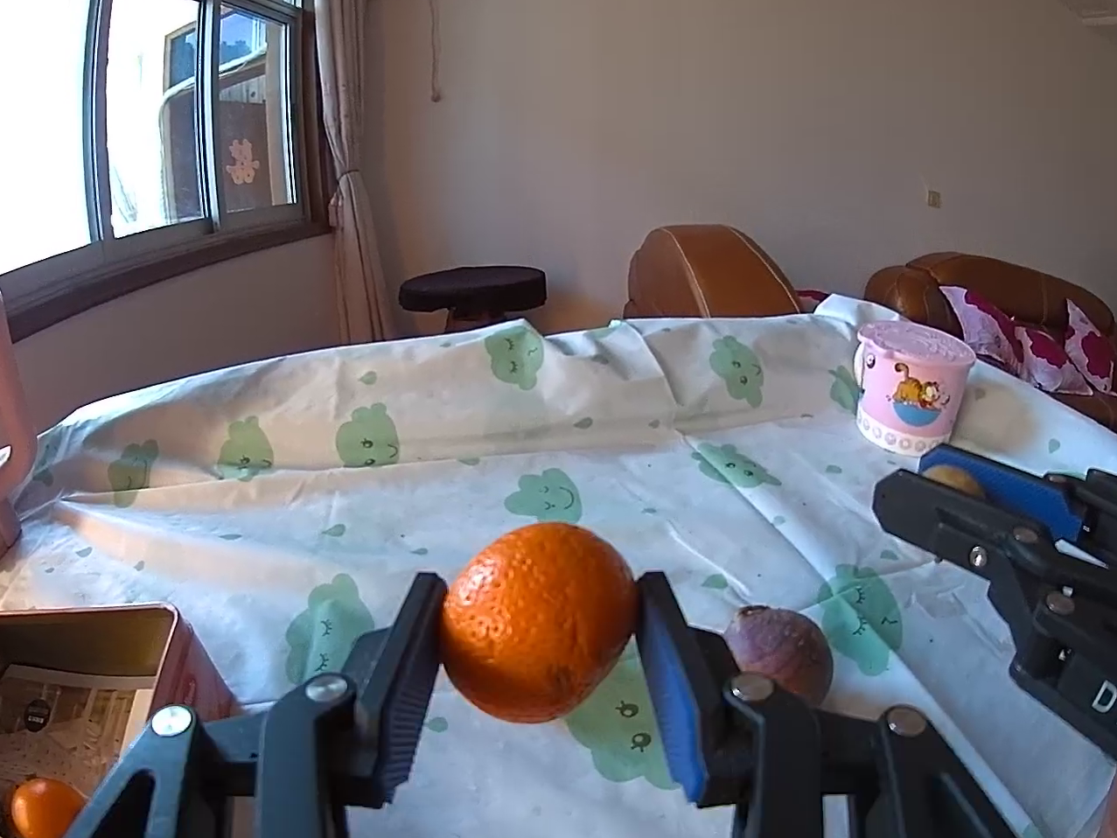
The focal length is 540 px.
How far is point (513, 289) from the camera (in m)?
1.956
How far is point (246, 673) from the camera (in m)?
0.191
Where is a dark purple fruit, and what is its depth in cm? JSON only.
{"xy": [778, 653], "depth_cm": 14.5}
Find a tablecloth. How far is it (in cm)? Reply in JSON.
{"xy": [398, 518], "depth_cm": 29.6}
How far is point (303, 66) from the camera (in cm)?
168.0
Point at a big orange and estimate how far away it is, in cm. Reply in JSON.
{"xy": [540, 623], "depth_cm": 9.3}
